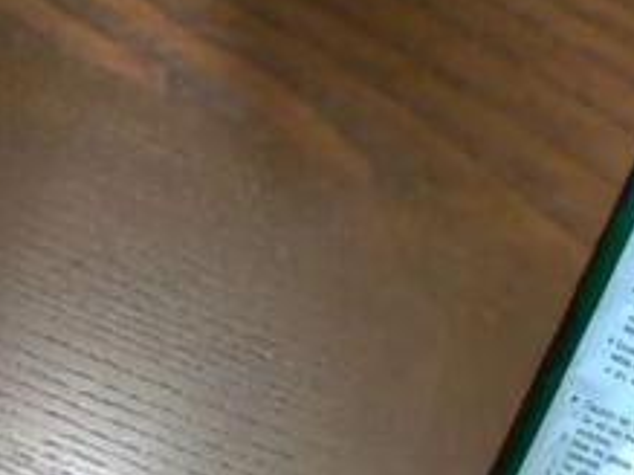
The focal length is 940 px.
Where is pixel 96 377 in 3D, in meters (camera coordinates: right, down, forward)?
(-0.058, 0.038, 0.254)

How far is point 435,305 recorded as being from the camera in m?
0.256

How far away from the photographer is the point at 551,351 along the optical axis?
25.7 cm

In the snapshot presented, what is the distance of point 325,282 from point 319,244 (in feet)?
0.034

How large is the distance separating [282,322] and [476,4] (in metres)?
0.099

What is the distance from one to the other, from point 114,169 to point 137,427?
6.9cm

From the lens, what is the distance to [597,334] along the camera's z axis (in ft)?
0.816

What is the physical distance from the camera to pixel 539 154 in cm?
25.5

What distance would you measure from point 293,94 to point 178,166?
3.6 centimetres

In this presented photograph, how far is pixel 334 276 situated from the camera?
0.255m

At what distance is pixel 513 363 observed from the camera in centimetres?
25.8

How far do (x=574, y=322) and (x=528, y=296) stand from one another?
0.015m

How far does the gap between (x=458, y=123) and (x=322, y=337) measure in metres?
0.068

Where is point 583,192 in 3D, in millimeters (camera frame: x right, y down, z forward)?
(73, -12, 256)

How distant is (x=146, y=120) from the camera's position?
9.85 inches

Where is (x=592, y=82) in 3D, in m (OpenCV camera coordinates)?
(0.075, -0.042, 0.254)

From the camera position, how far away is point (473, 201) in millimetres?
255

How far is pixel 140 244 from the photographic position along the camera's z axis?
0.827 feet
